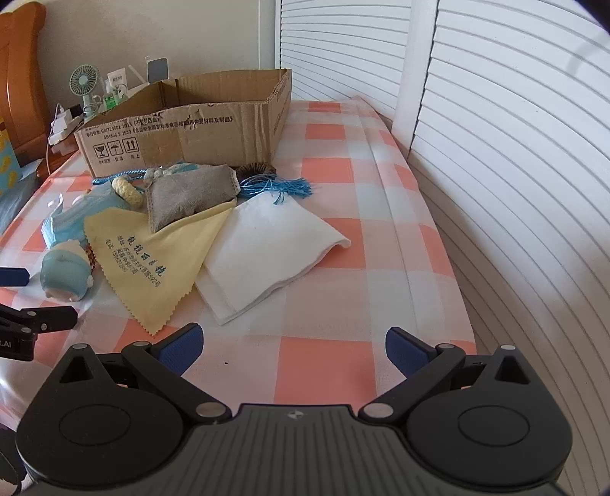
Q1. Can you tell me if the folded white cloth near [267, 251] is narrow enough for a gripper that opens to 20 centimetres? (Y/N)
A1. Y.

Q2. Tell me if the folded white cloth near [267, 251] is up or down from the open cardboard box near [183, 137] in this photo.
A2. Down.

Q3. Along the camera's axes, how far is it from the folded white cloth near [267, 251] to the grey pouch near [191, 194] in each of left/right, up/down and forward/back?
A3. Left: 7.1 centimetres, then up: 5.1 centimetres, then forward: 2.9 centimetres.

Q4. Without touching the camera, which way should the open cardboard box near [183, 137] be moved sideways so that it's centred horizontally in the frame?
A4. Right.

